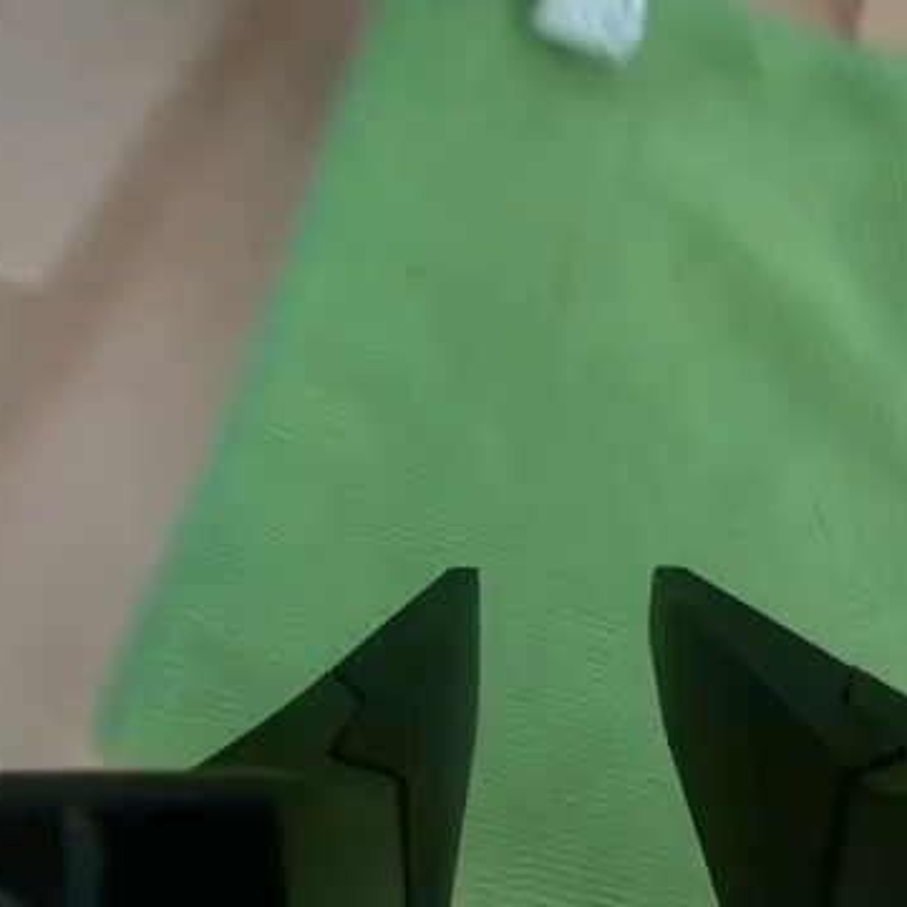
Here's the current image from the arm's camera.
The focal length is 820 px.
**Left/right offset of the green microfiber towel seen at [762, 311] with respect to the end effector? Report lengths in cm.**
right 4.4 centimetres

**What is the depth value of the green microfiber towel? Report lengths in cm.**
17.2 centimetres

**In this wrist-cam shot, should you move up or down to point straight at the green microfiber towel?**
up

